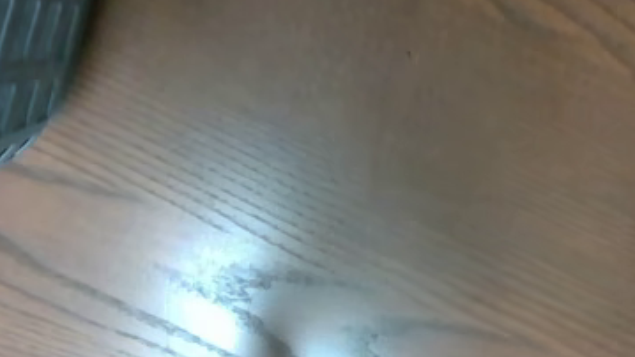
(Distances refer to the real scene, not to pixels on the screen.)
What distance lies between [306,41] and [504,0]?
11.7cm

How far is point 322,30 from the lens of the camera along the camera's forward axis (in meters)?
0.336

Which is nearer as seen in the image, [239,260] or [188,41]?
[188,41]

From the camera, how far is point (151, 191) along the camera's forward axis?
1.184ft

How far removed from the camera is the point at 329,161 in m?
0.350

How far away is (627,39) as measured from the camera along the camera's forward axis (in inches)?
12.76

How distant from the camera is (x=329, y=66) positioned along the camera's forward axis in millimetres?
340

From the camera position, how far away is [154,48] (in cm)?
34.5

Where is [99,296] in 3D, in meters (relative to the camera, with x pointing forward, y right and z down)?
(0.375, -0.134, 0.074)

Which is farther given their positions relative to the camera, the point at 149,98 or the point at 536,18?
the point at 149,98

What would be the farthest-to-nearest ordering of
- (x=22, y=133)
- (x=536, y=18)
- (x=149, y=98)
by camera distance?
(x=149, y=98)
(x=536, y=18)
(x=22, y=133)

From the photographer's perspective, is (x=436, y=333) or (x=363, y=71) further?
(x=436, y=333)

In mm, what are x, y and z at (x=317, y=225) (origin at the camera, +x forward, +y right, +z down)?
(358, 1, 29)

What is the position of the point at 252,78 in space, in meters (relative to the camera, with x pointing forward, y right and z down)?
(0.344, -0.036, -0.058)

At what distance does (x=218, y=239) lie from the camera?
36.4 cm

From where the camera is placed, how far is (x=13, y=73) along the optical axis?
25.5cm

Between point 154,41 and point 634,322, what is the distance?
0.350 metres

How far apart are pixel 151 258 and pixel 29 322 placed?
0.089m

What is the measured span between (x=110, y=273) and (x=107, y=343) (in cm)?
4.8

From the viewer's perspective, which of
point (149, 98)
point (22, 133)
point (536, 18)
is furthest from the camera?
point (149, 98)

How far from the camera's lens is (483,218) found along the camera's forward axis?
0.351 meters

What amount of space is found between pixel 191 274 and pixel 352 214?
10.7cm

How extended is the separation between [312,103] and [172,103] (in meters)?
0.081
